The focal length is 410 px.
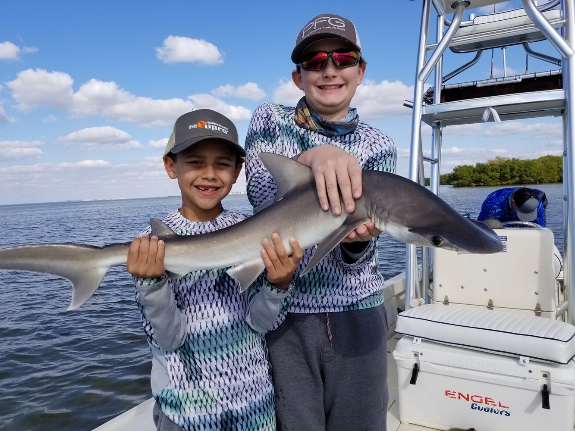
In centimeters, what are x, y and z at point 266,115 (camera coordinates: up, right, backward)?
(55, -11, -227)

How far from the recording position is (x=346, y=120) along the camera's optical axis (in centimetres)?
225

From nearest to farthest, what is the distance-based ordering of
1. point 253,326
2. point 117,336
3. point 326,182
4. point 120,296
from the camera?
1. point 326,182
2. point 253,326
3. point 117,336
4. point 120,296

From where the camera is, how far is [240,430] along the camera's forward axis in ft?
6.61

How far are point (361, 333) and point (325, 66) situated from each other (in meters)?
1.42

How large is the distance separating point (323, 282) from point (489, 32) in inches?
163

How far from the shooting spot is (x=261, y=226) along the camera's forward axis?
6.28 ft

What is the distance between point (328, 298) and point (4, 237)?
37.3m

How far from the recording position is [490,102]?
14.2 ft

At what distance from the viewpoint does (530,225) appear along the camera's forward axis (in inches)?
206

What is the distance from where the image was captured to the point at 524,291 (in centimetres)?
441

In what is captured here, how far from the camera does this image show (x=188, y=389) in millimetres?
2014

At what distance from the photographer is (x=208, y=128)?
2211 millimetres

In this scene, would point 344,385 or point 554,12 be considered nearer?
point 344,385

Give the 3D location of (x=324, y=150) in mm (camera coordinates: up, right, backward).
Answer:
(295, 169, -1868)

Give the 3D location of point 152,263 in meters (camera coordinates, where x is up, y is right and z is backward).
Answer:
(-0.22, -0.61, -1.87)

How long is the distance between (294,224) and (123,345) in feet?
29.5

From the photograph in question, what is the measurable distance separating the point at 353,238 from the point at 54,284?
17.3 meters

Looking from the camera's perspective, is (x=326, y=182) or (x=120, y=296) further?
(x=120, y=296)

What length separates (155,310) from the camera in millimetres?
1905

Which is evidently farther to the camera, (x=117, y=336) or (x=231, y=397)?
(x=117, y=336)

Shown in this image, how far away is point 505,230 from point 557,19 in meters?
2.23

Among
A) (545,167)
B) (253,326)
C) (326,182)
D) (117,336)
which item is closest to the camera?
(326,182)
